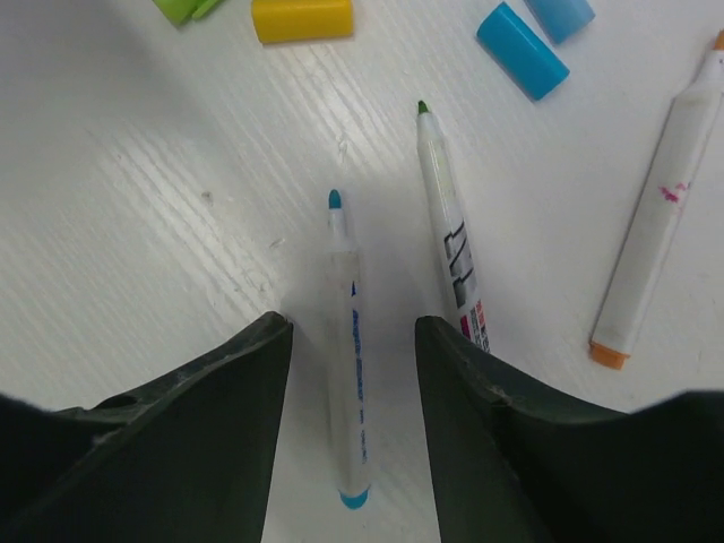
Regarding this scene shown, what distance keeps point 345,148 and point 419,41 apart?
0.135 ft

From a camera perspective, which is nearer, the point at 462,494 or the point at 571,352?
the point at 462,494

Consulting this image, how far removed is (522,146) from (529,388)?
0.091 meters

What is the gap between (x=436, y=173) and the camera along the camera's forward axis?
14.3cm

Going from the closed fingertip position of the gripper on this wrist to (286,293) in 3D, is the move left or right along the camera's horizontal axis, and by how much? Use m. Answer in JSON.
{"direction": "left", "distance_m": 0.023}

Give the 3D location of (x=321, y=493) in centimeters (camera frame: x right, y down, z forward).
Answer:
(-1.4, 8.5, 16.6)

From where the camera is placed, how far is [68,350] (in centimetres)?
15.9

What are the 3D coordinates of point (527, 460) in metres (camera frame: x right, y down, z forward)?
(0.021, 0.024, 0.054)

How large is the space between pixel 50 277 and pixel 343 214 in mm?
106

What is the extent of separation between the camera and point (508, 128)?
0.145 meters

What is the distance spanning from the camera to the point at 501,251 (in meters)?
0.151

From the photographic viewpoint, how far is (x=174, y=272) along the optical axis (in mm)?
154

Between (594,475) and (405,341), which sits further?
(405,341)

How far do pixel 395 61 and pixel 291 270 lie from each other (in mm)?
77

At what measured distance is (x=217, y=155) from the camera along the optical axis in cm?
14.8

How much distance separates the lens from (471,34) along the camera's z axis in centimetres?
14.1

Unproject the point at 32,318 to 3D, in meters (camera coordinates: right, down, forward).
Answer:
(-0.117, 0.018, 0.157)

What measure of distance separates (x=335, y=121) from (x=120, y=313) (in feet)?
0.331

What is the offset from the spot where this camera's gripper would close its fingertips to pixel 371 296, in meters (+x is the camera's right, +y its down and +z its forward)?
(0.007, -0.009, 0.005)

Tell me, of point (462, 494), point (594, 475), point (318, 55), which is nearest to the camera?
point (594, 475)

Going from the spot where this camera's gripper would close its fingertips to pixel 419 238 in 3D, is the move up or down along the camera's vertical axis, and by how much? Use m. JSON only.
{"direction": "up", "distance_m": 0.029}

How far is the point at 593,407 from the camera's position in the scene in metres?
0.074

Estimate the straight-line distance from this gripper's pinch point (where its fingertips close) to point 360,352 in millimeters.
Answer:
11

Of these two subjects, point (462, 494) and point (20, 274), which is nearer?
point (462, 494)

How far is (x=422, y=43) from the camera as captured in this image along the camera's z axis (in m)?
0.141

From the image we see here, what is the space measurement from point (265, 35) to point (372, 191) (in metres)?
0.059

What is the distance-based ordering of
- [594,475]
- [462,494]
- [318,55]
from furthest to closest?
[318,55]
[462,494]
[594,475]
